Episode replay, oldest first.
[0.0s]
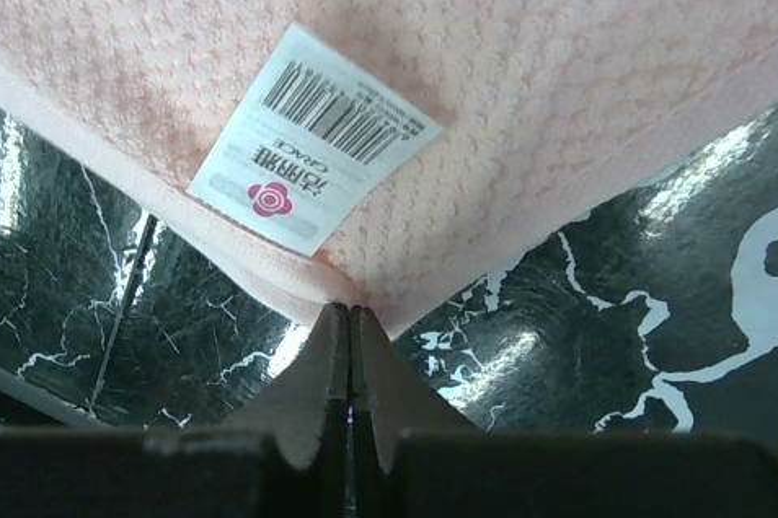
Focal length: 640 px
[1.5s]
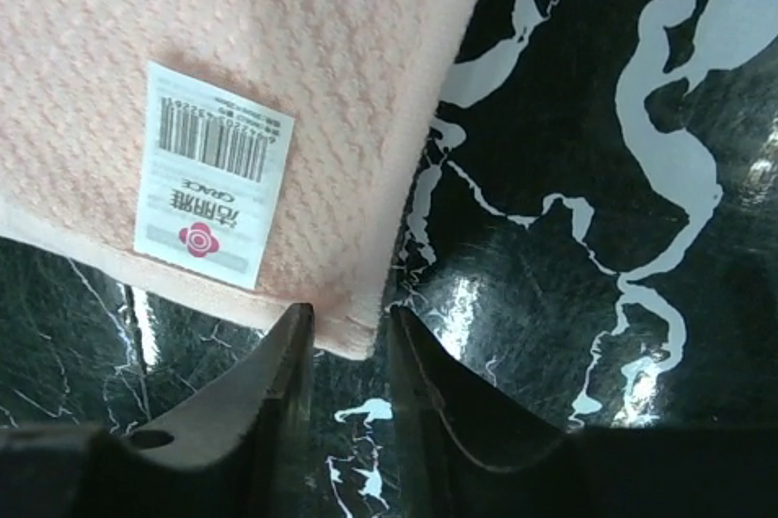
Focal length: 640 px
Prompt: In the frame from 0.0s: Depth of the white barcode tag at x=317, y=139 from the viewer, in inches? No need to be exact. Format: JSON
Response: {"value_in": 5}

